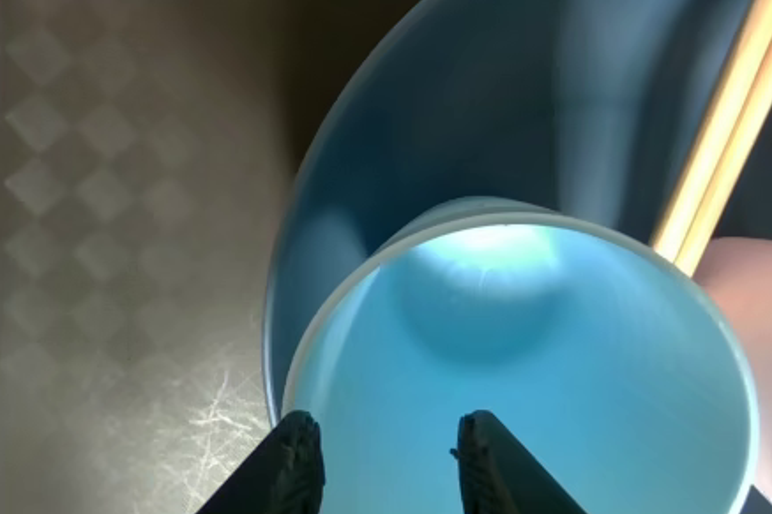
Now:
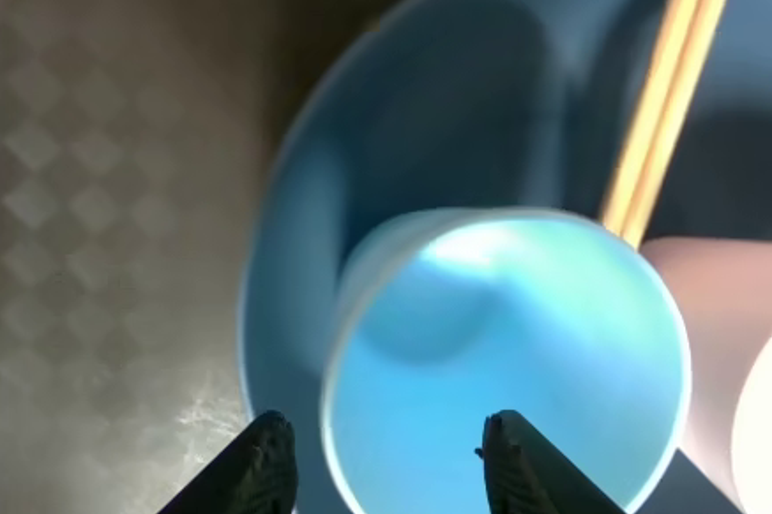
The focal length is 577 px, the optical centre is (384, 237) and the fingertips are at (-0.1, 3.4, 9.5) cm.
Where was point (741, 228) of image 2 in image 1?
out of view
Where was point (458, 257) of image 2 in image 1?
[499, 258]
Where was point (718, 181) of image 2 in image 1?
out of view
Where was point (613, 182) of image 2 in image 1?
[685, 181]
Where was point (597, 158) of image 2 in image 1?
[659, 148]
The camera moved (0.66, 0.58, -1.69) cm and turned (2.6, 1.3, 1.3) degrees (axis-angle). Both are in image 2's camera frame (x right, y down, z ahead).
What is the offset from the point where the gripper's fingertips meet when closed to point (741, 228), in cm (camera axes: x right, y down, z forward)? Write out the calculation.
Match in image 1: out of view, so can't triangulate
Estimated depth ≈ 19.9 cm
Right of the camera = (x - centre x) × depth / focal length = (741 - 384) × 19.9 / 577 = 12.3 cm
Down from the camera = (y - centre y) × depth / focal length = (228 - 237) × 19.9 / 577 = -0.3 cm
Offset = (right, down, depth) - fingertips = (12.3, -0.3, 19.9) - (-0.1, 3.4, 9.5) = (12.4, -3.7, 10.4) cm
Would closing now pinch that exact spot? no
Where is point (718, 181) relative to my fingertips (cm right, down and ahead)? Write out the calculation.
Match in image 1: out of view, so can't triangulate
Estimated depth ≈ 19.7 cm
Right of the camera = (x - centre x) × depth / focal length = (718 - 384) × 19.7 / 577 = 11.4 cm
Down from the camera = (y - centre y) × depth / focal length = (181 - 237) × 19.7 / 577 = -1.9 cm
Offset = (right, down, depth) - fingertips = (11.4, -1.9, 19.7) - (-0.1, 3.4, 9.5) = (11.5, -5.3, 10.2) cm
Would closing now pinch that exact spot? no
